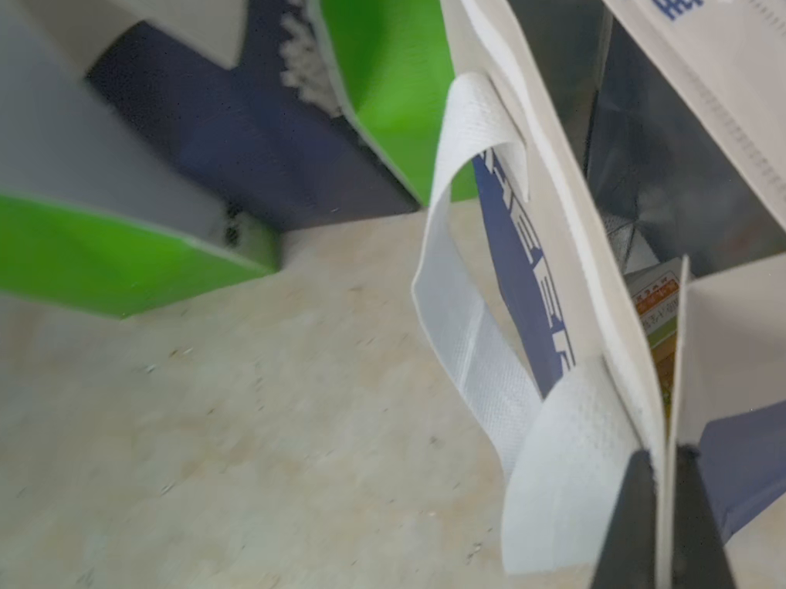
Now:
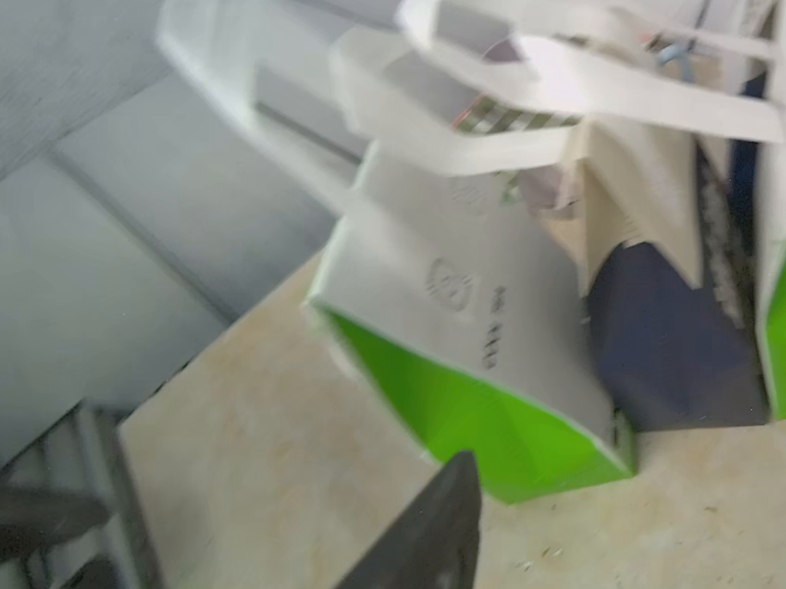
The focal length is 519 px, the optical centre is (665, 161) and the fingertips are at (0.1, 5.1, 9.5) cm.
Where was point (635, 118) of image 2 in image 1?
out of view
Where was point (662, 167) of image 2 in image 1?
out of view
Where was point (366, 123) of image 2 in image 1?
out of view
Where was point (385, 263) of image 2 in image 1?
out of view
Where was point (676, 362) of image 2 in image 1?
[282, 156]
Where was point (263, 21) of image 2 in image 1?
out of view
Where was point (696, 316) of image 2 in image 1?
[278, 105]
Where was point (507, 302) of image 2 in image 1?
out of view
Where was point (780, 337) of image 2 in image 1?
[378, 123]
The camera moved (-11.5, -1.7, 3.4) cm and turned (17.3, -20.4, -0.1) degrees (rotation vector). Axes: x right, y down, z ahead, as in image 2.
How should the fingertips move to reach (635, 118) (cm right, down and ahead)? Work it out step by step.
In image 1: out of view, so can't triangulate
Estimated depth: about 20.8 cm
Right of the camera = (x - centre x) * depth / focal length = (635 - 665) * 20.8 / 519 = -1.2 cm
Down from the camera = (y - centre y) * depth / focal length = (118 - 161) * 20.8 / 519 = -1.7 cm
From the fingertips = (right, down, depth) - fingertips = (-1.2, -1.7, 20.8) - (0.1, 5.1, 9.5) = (-1.3, -6.8, 11.3) cm
Between the fingers? no
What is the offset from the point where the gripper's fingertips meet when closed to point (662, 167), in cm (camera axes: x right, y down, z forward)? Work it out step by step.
In image 1: out of view, so can't triangulate
Estimated depth: about 24.8 cm
Right of the camera = (x - centre x) * depth / focal length = (662 - 665) * 24.8 / 519 = -0.1 cm
Down from the camera = (y - centre y) * depth / focal length = (167 - 161) * 24.8 / 519 = 0.3 cm
From the fingertips = (right, down, depth) - fingertips = (-0.1, 0.3, 24.8) - (0.1, 5.1, 9.5) = (-0.2, -4.8, 15.3) cm
Between the fingers? no
